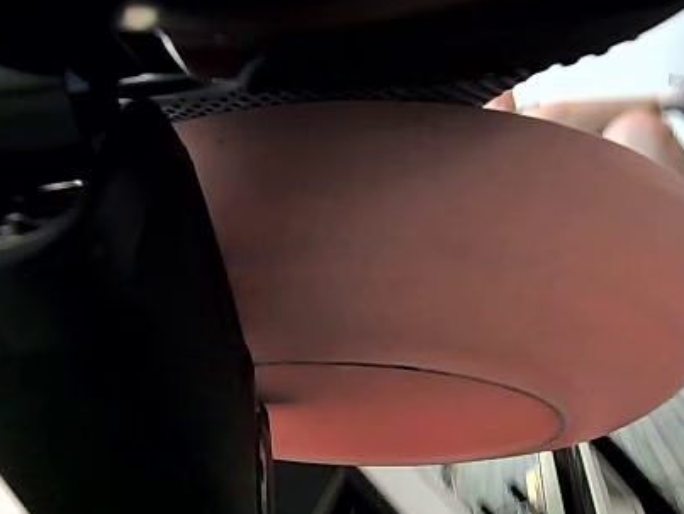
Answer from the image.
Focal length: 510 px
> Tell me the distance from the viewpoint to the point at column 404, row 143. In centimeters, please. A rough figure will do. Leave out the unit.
8
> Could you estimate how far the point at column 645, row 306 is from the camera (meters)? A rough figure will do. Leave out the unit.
0.11
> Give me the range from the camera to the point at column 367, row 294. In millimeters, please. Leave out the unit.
85
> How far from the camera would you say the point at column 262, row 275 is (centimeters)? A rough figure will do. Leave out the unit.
8
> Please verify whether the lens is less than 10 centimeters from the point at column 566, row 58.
yes
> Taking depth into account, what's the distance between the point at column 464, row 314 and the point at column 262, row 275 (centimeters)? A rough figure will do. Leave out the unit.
3
